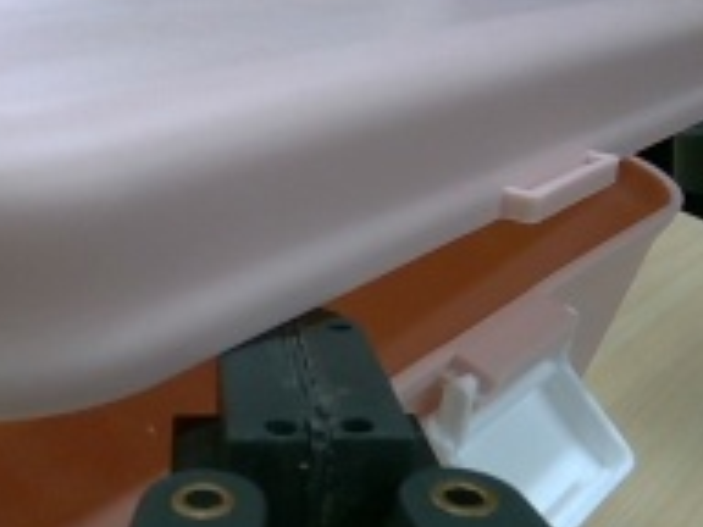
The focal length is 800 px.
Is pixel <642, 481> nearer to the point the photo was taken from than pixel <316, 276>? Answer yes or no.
No.
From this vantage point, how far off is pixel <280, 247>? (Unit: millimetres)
About 93 mm.
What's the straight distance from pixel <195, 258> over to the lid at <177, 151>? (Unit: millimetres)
About 11 mm.
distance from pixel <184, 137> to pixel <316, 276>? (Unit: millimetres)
About 26 mm.
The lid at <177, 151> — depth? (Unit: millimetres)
About 79 mm.
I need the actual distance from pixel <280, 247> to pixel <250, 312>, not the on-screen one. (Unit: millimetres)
About 8 mm.
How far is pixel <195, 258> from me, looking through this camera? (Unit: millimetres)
About 83 mm.
